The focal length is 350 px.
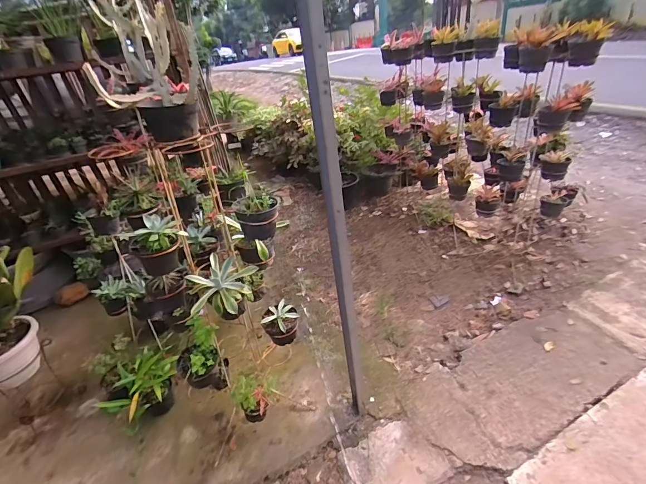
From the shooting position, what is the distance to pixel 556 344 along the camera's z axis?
1832 millimetres

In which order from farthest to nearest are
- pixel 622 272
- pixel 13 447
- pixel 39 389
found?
1. pixel 622 272
2. pixel 39 389
3. pixel 13 447

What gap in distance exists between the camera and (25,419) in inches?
70.26

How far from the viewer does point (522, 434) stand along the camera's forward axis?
145.1 centimetres

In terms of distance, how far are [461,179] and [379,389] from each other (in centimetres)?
147.8

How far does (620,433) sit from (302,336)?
1.538 meters

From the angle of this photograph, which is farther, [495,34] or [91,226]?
[495,34]

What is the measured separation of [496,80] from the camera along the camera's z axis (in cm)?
193.6

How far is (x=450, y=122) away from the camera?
250.2 centimetres

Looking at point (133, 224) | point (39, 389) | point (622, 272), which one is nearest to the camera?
point (133, 224)

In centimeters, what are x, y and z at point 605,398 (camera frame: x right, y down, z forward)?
(130.1, 72.3, 161.0)

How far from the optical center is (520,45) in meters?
1.640

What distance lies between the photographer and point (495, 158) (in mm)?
2019

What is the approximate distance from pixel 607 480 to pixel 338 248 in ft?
4.562

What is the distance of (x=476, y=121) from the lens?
2259mm

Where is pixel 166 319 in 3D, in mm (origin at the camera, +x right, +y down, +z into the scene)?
(-709, 353, 1585)

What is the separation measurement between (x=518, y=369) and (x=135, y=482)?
5.863ft

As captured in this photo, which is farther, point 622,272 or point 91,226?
point 622,272

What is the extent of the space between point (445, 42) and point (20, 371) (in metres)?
2.845

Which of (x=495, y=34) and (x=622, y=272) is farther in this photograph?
(x=622, y=272)

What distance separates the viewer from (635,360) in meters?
1.749

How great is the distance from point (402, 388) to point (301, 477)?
600 mm

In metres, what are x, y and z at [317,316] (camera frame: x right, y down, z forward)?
(-0.037, 0.477, 2.238)
